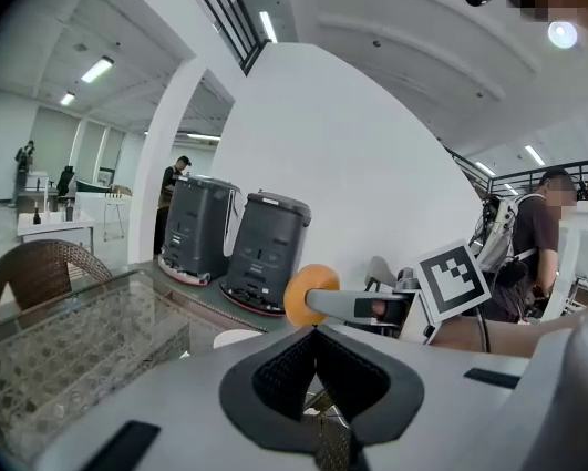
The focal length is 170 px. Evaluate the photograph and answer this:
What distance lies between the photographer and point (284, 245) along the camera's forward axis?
1315mm

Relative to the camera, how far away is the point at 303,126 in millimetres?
1864

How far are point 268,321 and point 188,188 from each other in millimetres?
1333

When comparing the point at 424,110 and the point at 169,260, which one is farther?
the point at 424,110

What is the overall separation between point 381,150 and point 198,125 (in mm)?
4153

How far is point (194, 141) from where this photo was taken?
13.745 ft

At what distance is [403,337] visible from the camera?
11.6cm

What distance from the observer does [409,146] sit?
5.418 feet

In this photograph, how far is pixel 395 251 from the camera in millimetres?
1757

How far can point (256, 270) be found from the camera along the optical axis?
4.411ft

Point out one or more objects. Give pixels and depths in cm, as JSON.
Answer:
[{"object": "orange", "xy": [307, 293], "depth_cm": 19.0}]

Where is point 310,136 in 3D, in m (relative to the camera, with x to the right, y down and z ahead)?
(0.181, -1.191, 1.860)

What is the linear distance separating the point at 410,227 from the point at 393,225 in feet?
0.722

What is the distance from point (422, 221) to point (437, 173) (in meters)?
0.674

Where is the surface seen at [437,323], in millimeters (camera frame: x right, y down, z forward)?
(126, 77, 105)

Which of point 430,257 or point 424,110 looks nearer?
point 430,257

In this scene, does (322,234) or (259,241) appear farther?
(322,234)

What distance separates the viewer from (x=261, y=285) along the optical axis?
52.90 inches
